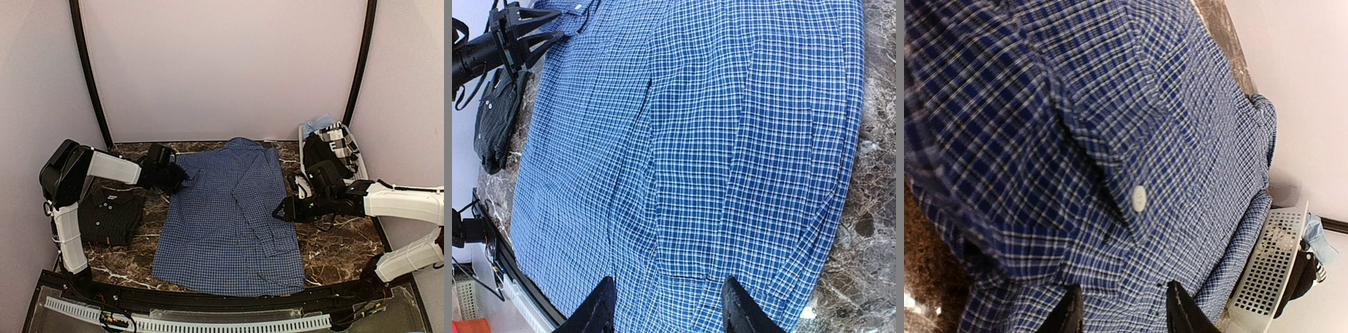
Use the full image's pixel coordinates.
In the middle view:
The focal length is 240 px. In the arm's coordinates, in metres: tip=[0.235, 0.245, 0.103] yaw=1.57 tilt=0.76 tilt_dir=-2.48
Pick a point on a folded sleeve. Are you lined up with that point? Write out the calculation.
Folded sleeve: pixel (785, 152)
Spot straight below the gripper: (725, 250)
Error right in the picture: about 0.045 m
Error up in the picture: about 0.069 m
Picture right, in the arm's axes = (cos(yaw), sin(yaw)) = (cos(1.57), sin(1.57)) = (0.001, 1.000)
Picture up, in the arm's axes = (-sin(yaw), cos(yaw)) = (-1.000, 0.001)
Move = error right * picture right + error up * picture up = 0.045 * (0.001, 1.000) + 0.069 * (-1.000, 0.001) = (-0.069, 0.045) m
Target = tip + move = (0.235, 0.245) + (-0.069, 0.045) = (0.166, 0.290) m
Length of the move = sqrt((-0.069)^2 + 0.045^2) = 0.082 m
Lined up (within 0.02 m)? 0.082 >= 0.02, so no
